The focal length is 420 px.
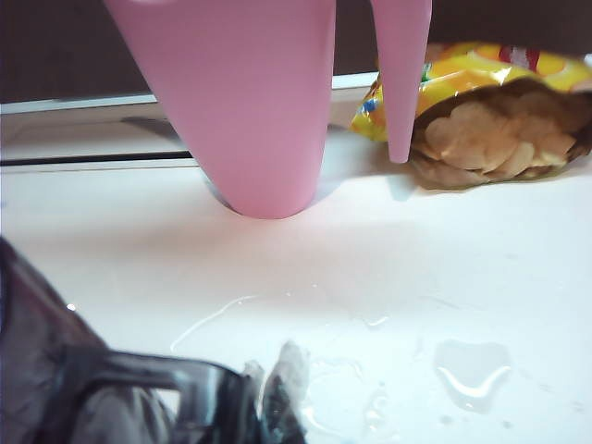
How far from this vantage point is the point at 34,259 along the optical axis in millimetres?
376

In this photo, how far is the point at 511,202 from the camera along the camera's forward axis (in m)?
0.332

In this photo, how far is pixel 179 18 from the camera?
0.234 m

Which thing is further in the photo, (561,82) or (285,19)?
(561,82)

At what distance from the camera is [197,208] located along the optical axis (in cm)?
39.4

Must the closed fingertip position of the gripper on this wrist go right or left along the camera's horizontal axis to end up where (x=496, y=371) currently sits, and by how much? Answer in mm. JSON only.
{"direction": "right", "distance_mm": 116}

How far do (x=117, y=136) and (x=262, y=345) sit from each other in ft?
1.266

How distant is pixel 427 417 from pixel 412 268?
4.10 inches

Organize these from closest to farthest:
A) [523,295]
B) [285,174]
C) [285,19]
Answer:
1. [285,19]
2. [523,295]
3. [285,174]

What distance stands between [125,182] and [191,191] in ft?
0.286

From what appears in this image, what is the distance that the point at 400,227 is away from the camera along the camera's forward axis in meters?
0.331

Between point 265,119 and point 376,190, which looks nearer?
point 265,119

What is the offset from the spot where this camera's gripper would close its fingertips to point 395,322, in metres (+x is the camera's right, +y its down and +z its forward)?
(0.069, 0.027, 0.171)

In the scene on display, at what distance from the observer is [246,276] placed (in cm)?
31.9

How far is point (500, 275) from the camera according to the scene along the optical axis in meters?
0.281

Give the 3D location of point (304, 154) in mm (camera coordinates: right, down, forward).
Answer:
(3, -50, 318)

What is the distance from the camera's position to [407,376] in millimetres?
239

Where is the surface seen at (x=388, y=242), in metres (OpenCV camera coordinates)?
(0.067, 0.017, 0.320)

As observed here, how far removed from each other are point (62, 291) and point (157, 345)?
0.113 metres

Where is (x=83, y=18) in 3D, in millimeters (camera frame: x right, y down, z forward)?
(-263, -244, 509)

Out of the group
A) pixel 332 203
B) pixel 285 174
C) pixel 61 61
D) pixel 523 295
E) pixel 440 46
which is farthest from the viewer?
pixel 61 61

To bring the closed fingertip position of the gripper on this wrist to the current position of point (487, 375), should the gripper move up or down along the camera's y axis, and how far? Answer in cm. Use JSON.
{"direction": "down", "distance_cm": 4.8}

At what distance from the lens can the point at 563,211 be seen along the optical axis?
315 millimetres

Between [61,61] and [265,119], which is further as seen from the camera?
[61,61]

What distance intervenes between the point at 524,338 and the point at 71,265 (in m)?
0.347

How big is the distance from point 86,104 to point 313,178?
431mm

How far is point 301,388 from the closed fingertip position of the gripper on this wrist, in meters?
0.161
